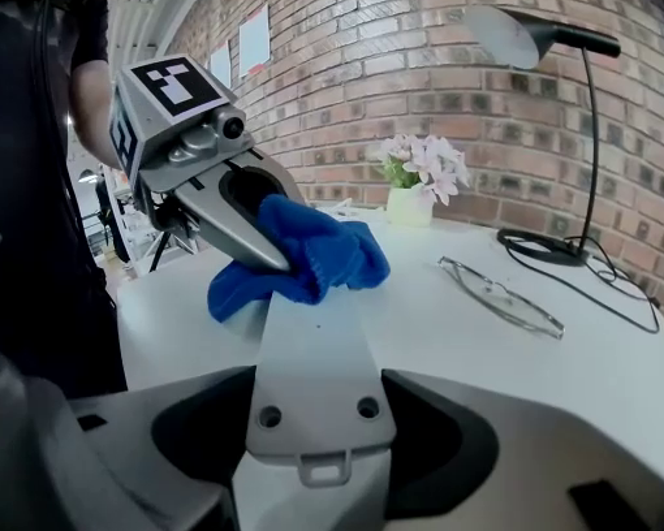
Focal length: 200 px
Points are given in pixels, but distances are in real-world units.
Euclidean the point at (469, 122)–the point at (395, 337): 51 cm.
Euclidean the point at (399, 221)–the point at (410, 185): 8 cm.
Euclidean the point at (356, 380)–the point at (310, 109): 73 cm.
the point at (410, 185) depth estimate: 38 cm.
the point at (395, 337) distance to camera: 14 cm.
the point at (356, 380) depth estimate: 9 cm.
proximity winner the point at (310, 109) vs the point at (469, 122): The point at (469, 122).
camera depth of the point at (399, 221): 41 cm.
